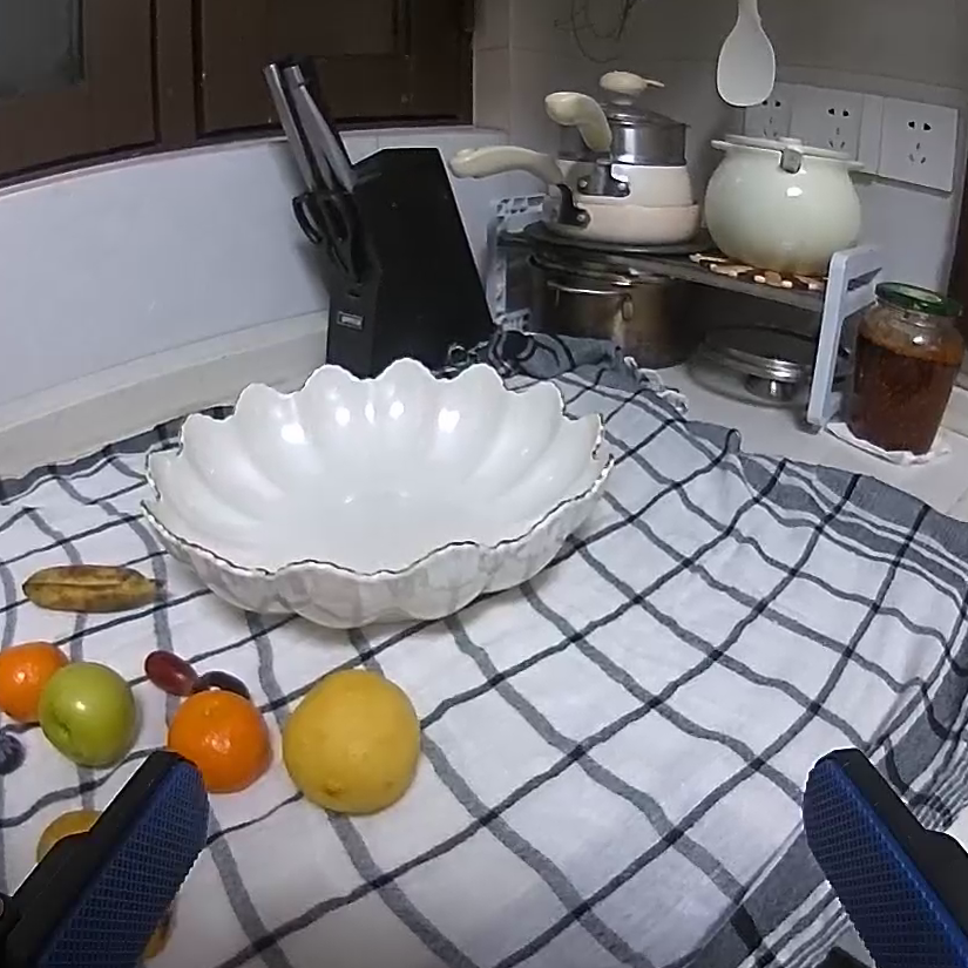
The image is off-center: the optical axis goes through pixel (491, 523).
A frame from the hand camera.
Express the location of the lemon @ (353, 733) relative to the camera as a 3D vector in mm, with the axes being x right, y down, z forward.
[-57, 72, 265]
